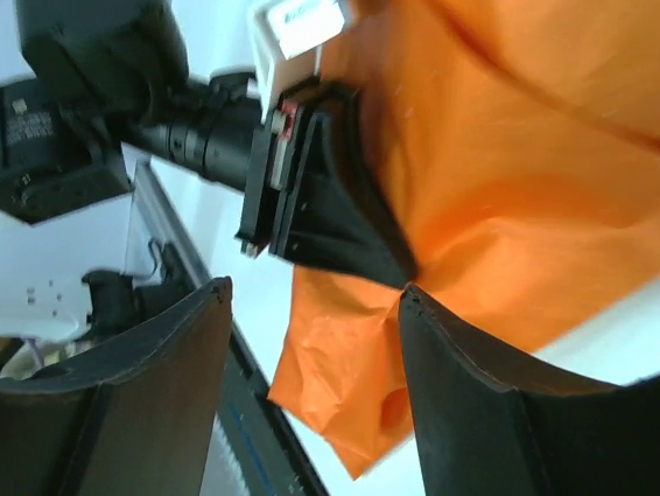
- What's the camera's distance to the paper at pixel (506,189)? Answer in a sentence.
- It's about 20.5 cm away.
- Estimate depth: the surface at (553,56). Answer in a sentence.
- It's roughly 15.8 cm from the lens.
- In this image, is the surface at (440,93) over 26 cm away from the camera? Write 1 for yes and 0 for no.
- 0
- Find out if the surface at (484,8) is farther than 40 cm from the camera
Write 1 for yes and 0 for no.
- 0
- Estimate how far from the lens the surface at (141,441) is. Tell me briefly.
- Around 7.6 cm.
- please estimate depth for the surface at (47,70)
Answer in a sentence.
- I'd estimate 20.6 cm.
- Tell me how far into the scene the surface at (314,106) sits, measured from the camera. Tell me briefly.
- Estimated at 22.4 cm.
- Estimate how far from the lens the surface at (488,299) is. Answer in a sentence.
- It's 23.2 cm away.
